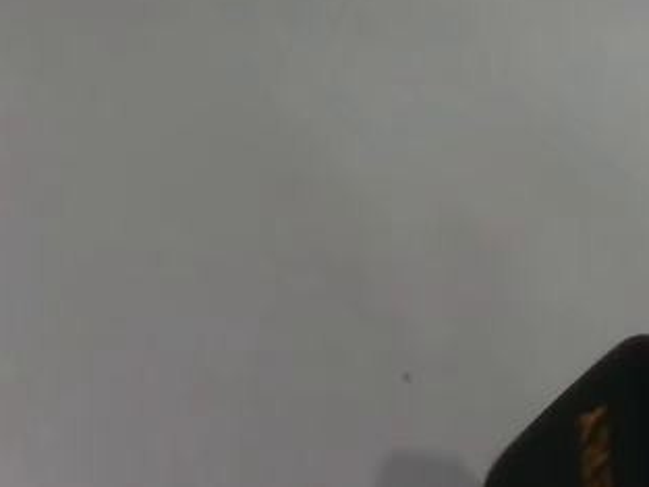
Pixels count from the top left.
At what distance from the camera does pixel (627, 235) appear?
35.1 centimetres
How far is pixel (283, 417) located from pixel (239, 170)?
7.5 centimetres
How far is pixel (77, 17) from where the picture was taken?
37.9 centimetres
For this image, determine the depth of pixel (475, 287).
34.0 centimetres
